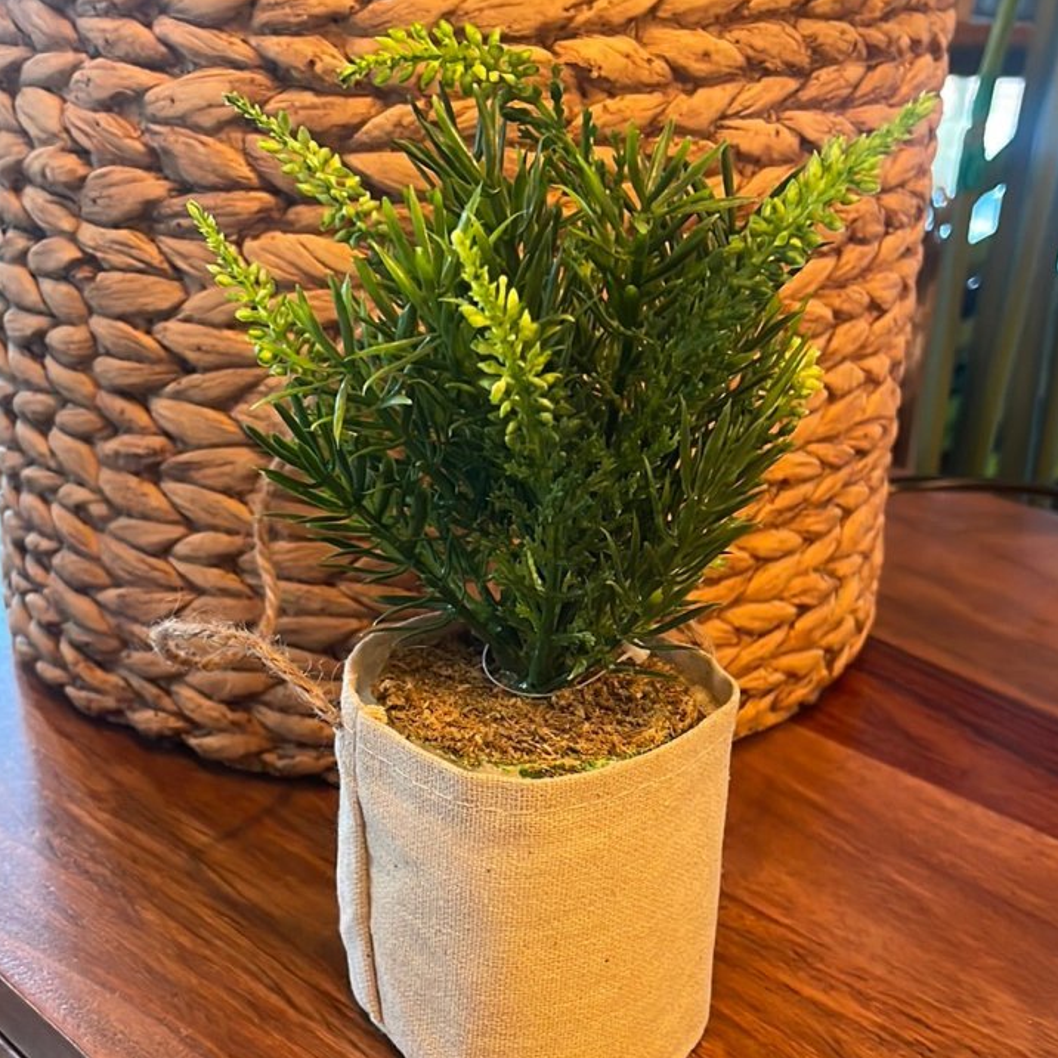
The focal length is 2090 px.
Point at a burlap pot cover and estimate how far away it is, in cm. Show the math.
Position in the image: (531, 903)
Edge pixels: (340, 819), (708, 978)
Apparent size = √((708 - 340)² + (978 - 819)²) = 401 px
True size ≈ 9.8 cm
Distance from the camera = focal length × true size / apparent size = 2090 × 9.8 / 401 = 51.1 cm
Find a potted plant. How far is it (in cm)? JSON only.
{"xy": [532, 548], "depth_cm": 49.3}
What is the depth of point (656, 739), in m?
0.509
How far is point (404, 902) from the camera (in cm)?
51.2
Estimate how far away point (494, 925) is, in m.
0.497
